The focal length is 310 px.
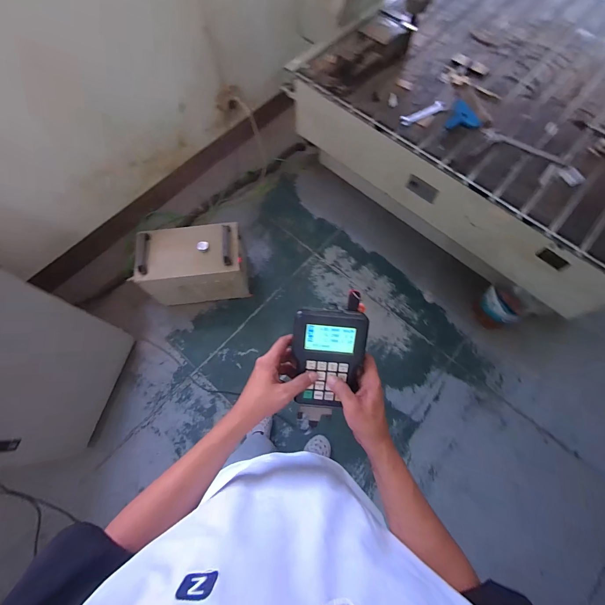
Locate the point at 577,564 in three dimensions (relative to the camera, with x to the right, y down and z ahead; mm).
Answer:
(1201, 1145, 1343)

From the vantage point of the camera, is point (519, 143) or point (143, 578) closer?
point (143, 578)

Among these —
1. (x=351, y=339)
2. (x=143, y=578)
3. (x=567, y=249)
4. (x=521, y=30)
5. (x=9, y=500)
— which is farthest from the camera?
(x=9, y=500)

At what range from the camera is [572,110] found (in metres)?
1.155

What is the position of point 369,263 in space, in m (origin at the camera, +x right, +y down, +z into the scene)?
(0.379, -0.222, 1.752)

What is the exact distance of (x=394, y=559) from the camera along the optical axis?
0.330m

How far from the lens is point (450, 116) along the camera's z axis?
1.099m

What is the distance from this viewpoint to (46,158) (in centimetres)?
142.8

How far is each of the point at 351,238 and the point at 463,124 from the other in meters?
0.894

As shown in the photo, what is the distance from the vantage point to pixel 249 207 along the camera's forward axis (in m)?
1.889

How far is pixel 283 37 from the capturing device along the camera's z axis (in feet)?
5.326

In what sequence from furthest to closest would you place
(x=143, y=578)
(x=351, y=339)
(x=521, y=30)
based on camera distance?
(x=521, y=30) > (x=351, y=339) > (x=143, y=578)

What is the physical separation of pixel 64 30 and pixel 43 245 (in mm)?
950

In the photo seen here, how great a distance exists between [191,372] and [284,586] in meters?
1.427

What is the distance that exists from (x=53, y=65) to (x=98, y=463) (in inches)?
64.54

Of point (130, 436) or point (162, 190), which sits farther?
point (162, 190)

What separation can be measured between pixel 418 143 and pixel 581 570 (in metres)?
1.909

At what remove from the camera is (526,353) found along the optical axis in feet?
5.096

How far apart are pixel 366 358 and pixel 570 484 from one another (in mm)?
1644

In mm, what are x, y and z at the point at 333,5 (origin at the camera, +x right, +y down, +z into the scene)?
(130, -1263, 1307)

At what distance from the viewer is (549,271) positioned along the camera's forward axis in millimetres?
1050

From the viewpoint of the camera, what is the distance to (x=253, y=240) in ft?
6.110
